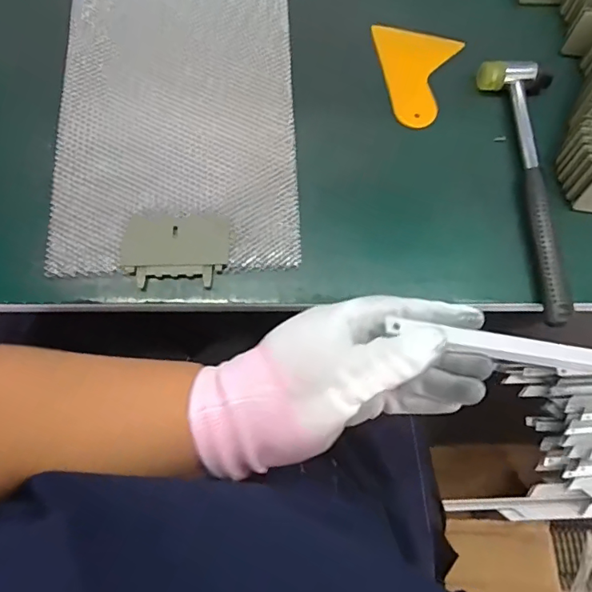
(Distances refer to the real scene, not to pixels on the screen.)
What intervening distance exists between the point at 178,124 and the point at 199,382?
0.268m

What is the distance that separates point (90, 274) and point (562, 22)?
0.492 metres

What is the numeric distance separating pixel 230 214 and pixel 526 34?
33.2 cm

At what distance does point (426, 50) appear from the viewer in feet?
1.484

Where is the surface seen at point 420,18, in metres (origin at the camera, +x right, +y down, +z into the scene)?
(0.119, -0.267, 0.465)

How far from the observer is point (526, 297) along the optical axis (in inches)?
15.68

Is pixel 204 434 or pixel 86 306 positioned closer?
pixel 204 434

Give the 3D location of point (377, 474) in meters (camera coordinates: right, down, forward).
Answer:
(0.067, 0.149, 0.414)

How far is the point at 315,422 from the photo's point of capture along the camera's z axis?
0.777ft

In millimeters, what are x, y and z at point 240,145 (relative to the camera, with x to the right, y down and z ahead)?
(-49, -132, 419)

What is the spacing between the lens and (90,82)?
0.421 meters

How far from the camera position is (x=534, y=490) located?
526 mm

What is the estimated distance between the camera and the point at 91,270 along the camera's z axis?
0.382 m

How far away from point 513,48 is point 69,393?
475mm

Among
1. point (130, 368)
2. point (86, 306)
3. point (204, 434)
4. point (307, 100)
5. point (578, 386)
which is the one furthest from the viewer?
point (578, 386)

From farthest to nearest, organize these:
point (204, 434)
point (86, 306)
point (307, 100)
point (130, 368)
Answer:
point (307, 100) > point (86, 306) > point (130, 368) > point (204, 434)

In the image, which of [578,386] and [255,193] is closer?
[255,193]

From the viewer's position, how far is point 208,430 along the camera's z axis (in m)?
0.239

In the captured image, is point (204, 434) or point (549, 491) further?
point (549, 491)

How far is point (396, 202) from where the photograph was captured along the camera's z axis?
1.387 feet

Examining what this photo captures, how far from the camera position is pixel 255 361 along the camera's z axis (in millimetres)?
250

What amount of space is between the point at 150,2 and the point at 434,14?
0.274 metres

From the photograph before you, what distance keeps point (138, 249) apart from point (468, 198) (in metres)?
0.284
